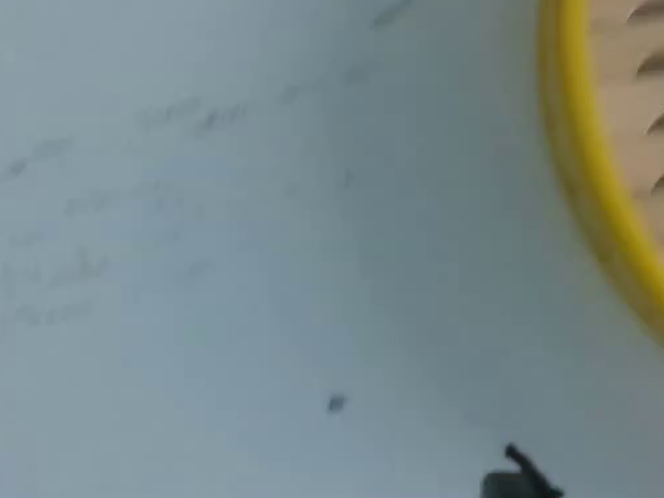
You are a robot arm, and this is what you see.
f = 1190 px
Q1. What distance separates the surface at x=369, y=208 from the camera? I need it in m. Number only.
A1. 0.318

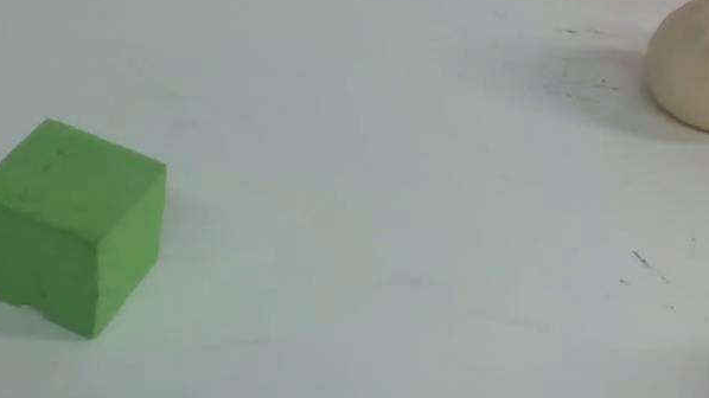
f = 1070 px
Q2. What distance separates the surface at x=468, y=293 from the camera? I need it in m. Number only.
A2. 0.297

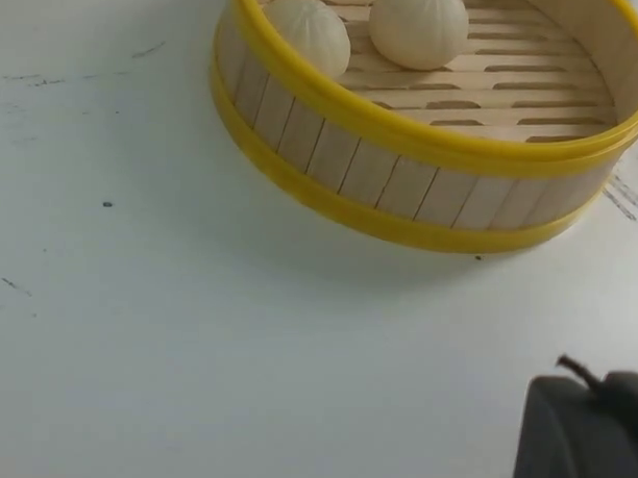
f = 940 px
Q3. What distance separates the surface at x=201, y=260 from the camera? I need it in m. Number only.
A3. 0.409

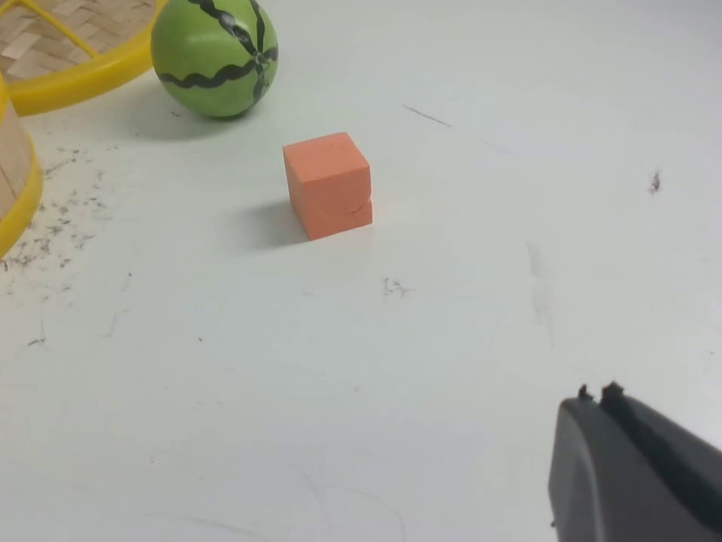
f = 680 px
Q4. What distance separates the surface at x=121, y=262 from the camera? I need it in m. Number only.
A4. 0.339

